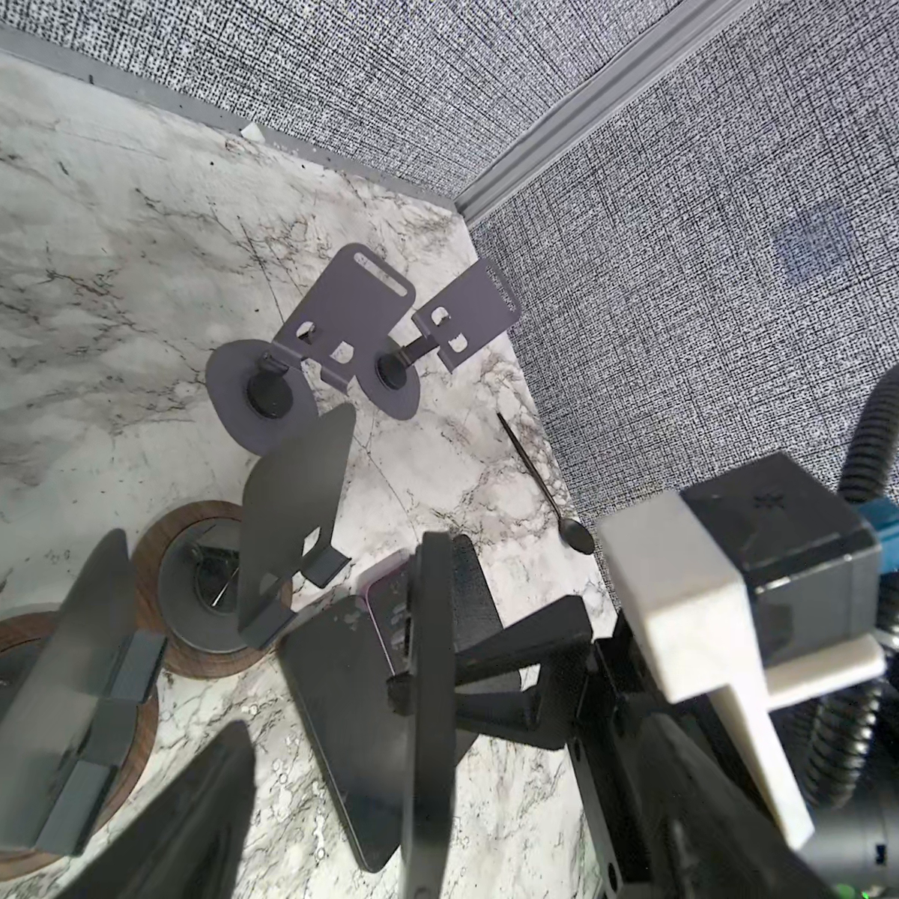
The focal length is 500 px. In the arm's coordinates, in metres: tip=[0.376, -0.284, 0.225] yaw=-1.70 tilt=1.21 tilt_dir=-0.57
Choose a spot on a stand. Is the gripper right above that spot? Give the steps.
Stand: pixel (40, 716)
Where the gripper would land: (64, 773)
Error right in the image ≈ -0.044 m
Error up in the image ≈ 0.008 m
Image right, in the arm's axes = (cos(yaw), sin(yaw)) = (cos(-1.70), sin(-1.70)) = (-0.129, -0.992)
Image up, in the arm's axes = (-sin(yaw), cos(yaw)) = (0.992, -0.129)
Move = error right * image right + error up * image up = -0.044 * (-0.129, -0.992) + 0.008 * (0.992, -0.129) = (0.014, 0.043) m
New position = tip + move = (0.376, -0.284) + (0.014, 0.043) = (0.390, -0.241) m
Length of the move = sqrt(0.014^2 + 0.043^2) = 0.045 m
Lined up (within 0.02 m)? 0.045 >= 0.02, so no
